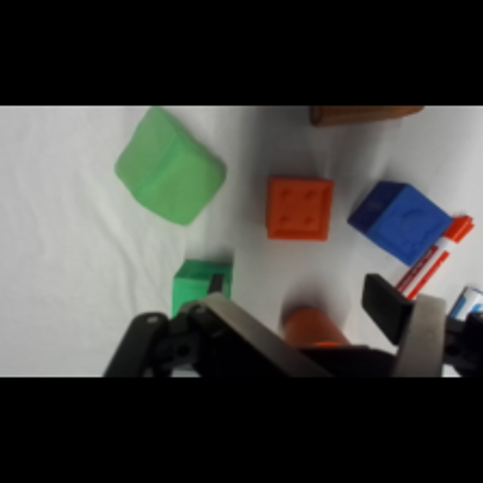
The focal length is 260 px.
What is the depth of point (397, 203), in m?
0.235
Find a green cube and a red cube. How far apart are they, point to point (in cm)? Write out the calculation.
Green cube: at (201, 285), depth ≈ 25.9 cm
Red cube: at (298, 208), depth ≈ 24.0 cm
Gap in the image plane ≈ 11.9 cm
Depth gap = 25.9 - 24.0 = 1.9 cm
Total distance = √(gap in the image plane² + depth gap²) = √(11.9² + 1.9²) = 12.1 cm
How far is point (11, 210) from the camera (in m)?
0.295
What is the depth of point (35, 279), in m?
0.317
